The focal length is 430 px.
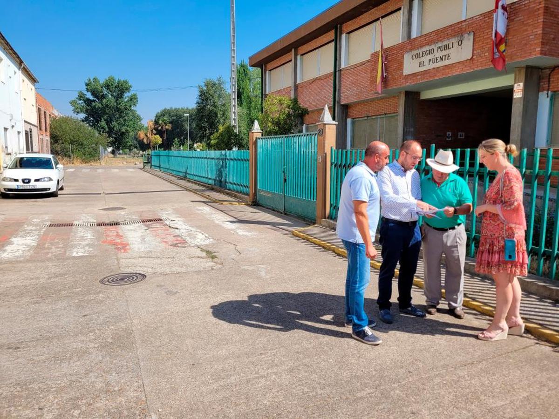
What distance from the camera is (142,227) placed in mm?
9844

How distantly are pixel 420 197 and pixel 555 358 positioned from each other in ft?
6.04

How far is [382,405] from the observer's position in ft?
9.53

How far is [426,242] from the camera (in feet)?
15.0

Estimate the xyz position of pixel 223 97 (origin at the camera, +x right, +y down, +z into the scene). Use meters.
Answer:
(-6.32, -12.72, 49.22)

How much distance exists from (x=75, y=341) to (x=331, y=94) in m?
19.4

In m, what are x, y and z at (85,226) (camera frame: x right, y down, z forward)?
(-4.43, 0.38, 9.92)

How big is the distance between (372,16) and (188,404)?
1864 centimetres

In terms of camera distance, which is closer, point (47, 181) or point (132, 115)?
point (47, 181)

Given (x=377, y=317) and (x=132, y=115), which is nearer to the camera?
(x=377, y=317)

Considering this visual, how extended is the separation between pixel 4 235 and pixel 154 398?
7447mm

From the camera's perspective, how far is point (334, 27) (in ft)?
68.4

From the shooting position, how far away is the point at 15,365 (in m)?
3.44

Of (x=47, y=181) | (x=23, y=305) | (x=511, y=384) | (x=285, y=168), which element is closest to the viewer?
(x=511, y=384)

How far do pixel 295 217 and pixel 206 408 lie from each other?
28.5ft

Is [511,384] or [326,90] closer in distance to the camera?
[511,384]

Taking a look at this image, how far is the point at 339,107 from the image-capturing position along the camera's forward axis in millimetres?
21000

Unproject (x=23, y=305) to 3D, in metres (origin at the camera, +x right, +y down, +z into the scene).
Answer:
(-2.85, 1.07, 4.82)

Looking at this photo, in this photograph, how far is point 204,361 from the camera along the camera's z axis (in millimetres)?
3525

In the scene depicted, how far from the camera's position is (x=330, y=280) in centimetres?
586

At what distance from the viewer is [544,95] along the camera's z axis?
40.4 feet

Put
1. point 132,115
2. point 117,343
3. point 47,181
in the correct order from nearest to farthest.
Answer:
1. point 117,343
2. point 47,181
3. point 132,115

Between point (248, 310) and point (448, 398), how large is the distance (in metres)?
2.29
